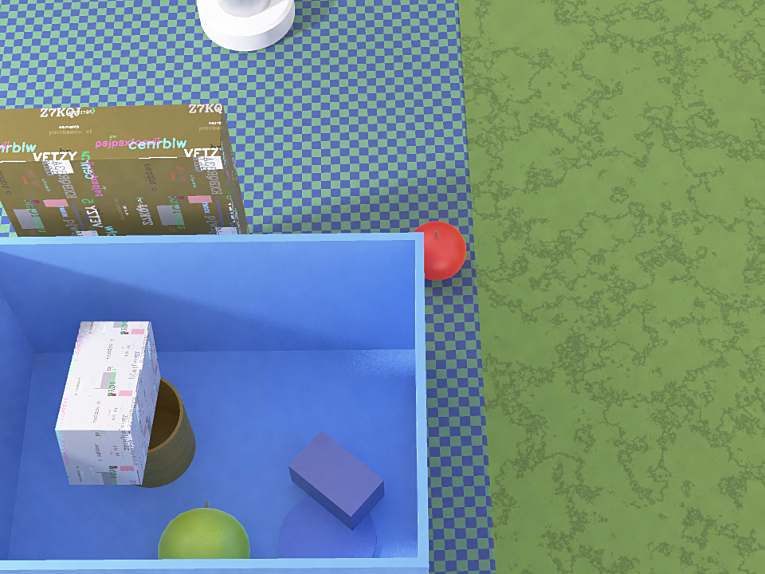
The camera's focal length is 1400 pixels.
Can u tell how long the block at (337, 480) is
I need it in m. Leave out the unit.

0.08

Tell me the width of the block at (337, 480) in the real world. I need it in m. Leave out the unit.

0.06

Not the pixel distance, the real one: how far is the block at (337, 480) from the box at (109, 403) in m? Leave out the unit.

0.23

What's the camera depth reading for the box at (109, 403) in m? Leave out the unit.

1.19

